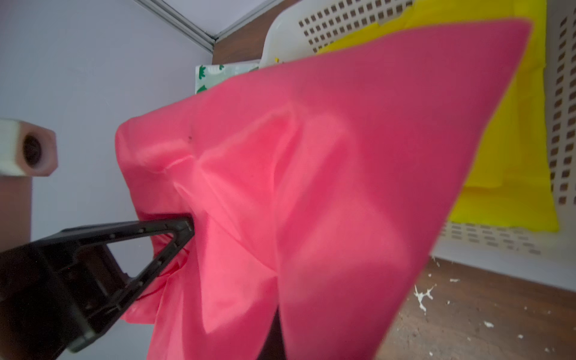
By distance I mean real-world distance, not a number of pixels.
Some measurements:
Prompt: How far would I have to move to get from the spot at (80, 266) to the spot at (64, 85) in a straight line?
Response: 0.537 m

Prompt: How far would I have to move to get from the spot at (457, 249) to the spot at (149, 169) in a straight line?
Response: 0.226 m

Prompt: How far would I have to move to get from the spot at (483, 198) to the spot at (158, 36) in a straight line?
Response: 0.783 m

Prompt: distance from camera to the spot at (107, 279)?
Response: 0.134 m

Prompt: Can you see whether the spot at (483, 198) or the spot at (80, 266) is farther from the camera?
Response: the spot at (483, 198)

